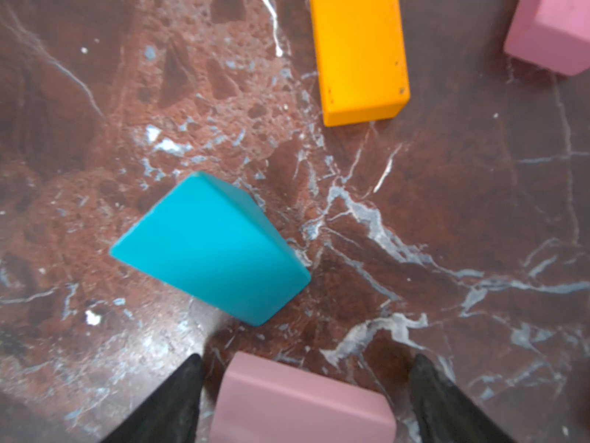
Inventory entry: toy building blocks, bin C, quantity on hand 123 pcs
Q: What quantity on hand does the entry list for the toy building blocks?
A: 123 pcs
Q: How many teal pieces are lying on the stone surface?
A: There is one teal piece.
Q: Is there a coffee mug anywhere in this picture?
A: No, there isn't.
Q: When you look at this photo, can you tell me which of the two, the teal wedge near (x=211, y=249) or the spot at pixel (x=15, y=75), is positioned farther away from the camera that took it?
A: The spot at pixel (x=15, y=75).
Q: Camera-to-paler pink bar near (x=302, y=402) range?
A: Approximately 3.4 inches.
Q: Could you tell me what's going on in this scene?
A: A few brightly coloured blocks in teal, orange and pink are spread out on a reddish-brown stone surface with white veins. At the bottom edge, a pale pink block sits between two dark, blurry gripper fingers.
